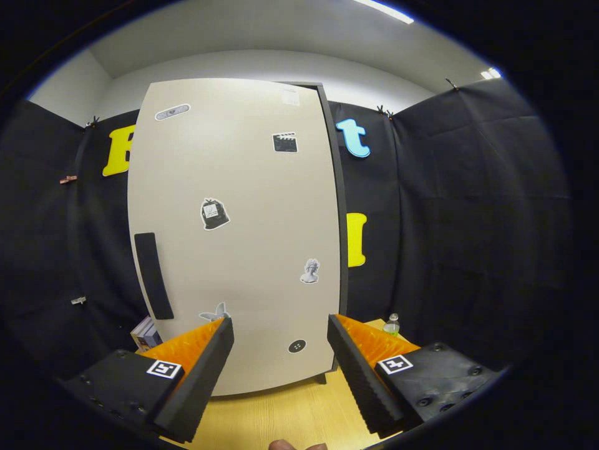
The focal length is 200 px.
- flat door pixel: (x=233, y=237)
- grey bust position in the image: (x=310, y=271)
